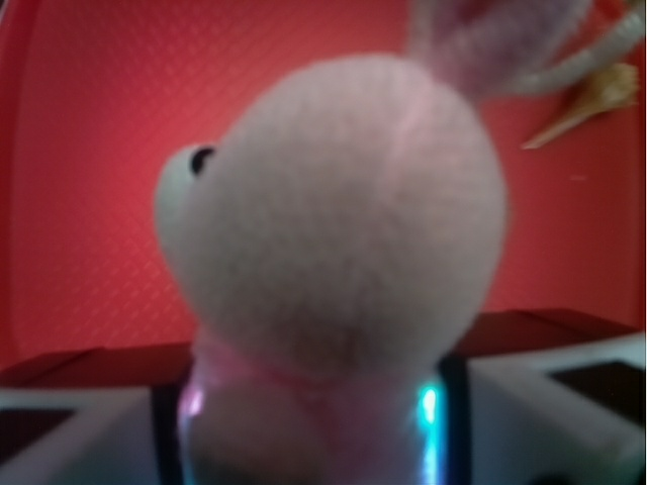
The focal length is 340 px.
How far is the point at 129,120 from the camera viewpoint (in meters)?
0.177

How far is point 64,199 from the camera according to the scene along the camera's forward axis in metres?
0.178

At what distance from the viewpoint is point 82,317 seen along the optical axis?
0.180 meters

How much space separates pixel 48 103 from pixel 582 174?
310 millimetres

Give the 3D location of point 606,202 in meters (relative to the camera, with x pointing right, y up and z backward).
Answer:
(0.177, 0.027, -0.183)

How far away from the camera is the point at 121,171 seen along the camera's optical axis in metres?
0.178

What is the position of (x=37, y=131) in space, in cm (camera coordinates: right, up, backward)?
(-15.3, 6.6, -17.6)

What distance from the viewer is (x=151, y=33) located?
0.571ft

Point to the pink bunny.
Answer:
(334, 212)

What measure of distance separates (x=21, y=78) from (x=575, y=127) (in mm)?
323

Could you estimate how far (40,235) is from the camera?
0.178 meters

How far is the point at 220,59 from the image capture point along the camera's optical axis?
17.6 centimetres

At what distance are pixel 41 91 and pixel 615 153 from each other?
33.8 centimetres

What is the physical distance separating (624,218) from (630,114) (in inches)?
2.57

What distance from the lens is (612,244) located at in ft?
0.603
